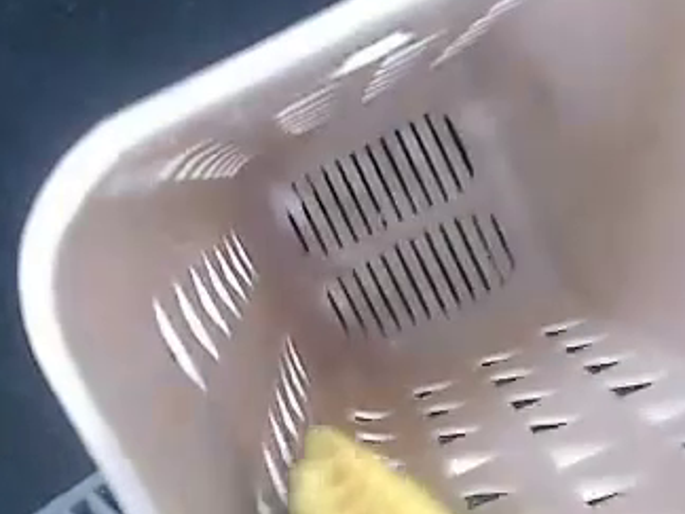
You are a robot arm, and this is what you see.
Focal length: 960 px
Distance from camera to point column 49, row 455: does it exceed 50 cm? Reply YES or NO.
NO
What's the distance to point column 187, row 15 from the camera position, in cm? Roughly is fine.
About 24 cm.
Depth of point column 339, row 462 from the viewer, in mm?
Point column 339, row 462 sits about 127 mm away.
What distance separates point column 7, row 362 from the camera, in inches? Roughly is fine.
Roughly 10 in from the viewpoint.
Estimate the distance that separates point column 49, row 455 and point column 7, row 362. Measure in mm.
I'd say 27 mm.
